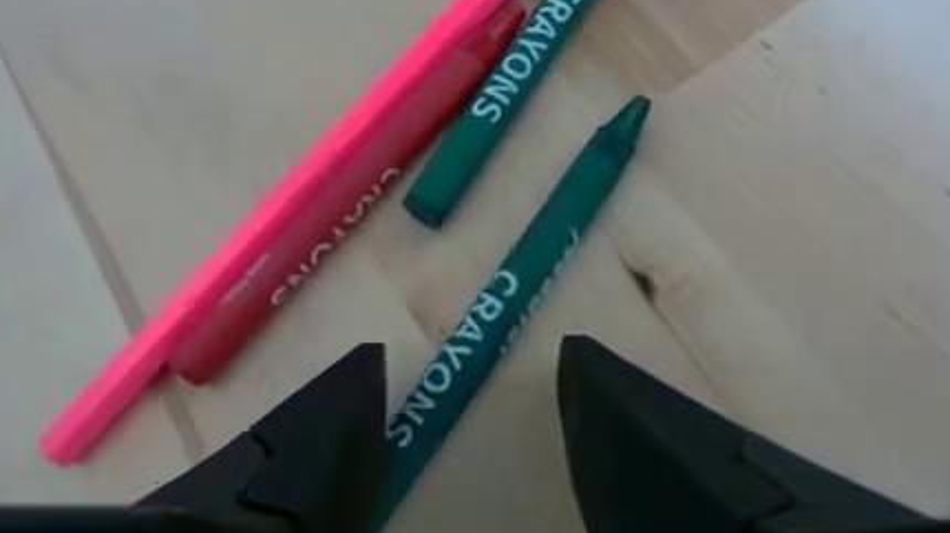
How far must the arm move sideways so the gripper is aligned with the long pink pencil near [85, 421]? About 5.9 cm to the left.
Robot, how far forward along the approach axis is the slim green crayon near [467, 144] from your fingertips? Around 1.2 cm to go.
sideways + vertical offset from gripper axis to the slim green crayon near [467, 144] It's 0.2 cm to the left and 3.4 cm up.
